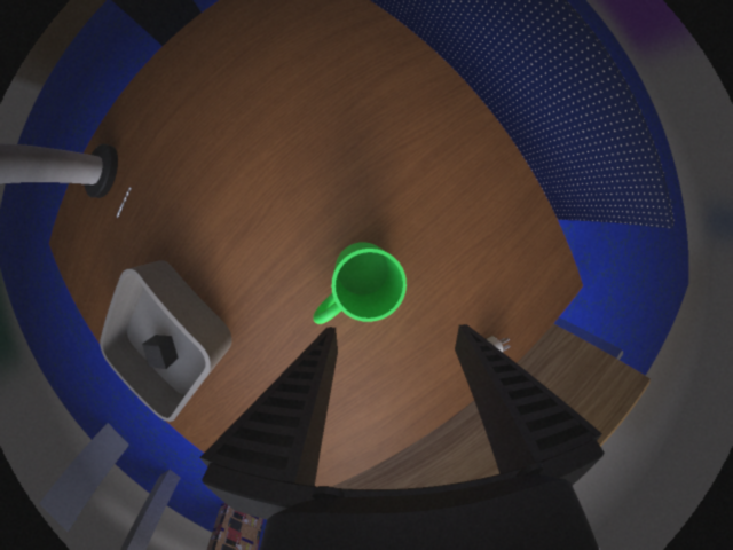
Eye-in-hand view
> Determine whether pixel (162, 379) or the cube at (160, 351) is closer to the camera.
The cube at (160, 351).
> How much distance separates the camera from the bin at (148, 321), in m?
0.279 m.
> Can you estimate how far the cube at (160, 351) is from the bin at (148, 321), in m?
0.066 m.
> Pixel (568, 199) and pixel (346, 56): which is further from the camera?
Pixel (568, 199).
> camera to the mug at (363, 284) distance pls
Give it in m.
0.296 m.
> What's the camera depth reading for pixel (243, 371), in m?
0.310 m.
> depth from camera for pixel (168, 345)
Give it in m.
0.275 m.
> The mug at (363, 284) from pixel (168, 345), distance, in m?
0.297 m.
